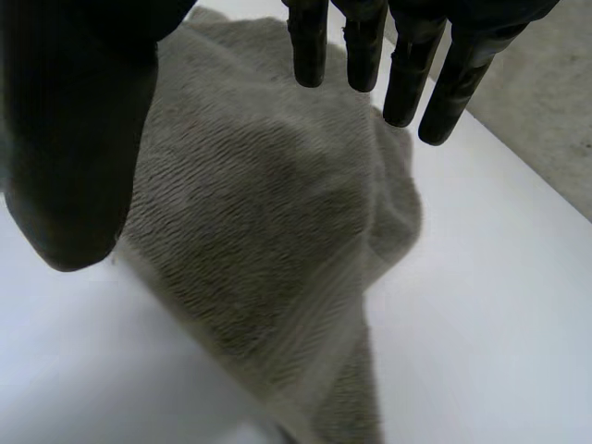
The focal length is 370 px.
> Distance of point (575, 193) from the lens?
about 58.6 centimeters
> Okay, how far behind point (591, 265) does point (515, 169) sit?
about 9.6 centimeters
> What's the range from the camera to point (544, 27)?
about 57.1 centimeters
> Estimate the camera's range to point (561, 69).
about 56.7 centimeters
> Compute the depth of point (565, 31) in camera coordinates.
about 55.4 centimeters
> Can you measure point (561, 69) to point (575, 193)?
about 19.8 centimeters
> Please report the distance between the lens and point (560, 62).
about 56.6 centimeters
